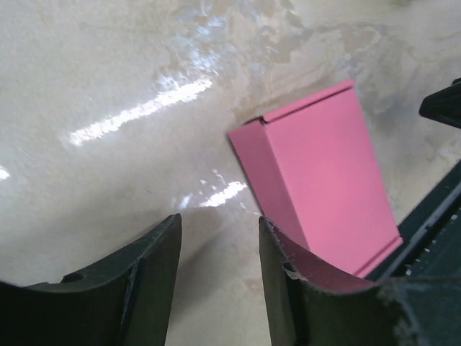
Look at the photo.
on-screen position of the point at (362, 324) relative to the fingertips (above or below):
below
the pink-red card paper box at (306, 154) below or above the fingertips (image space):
above
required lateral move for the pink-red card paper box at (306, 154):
right
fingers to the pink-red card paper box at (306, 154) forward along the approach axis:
1.7in
